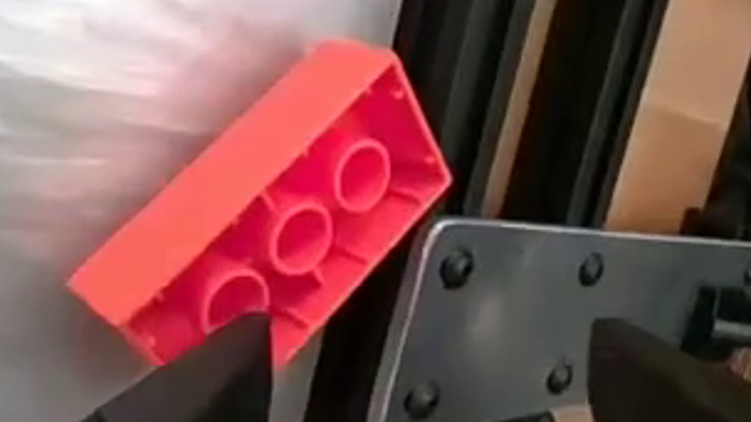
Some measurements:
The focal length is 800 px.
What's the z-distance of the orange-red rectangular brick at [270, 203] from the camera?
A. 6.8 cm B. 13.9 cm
B
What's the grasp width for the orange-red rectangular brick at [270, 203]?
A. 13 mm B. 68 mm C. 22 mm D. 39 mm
D
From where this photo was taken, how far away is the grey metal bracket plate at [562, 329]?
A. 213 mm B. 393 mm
A
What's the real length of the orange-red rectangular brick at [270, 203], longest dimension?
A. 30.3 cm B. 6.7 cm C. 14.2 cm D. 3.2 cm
B
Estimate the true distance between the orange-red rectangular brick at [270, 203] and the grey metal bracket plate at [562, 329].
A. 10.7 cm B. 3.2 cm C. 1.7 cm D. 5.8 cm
A
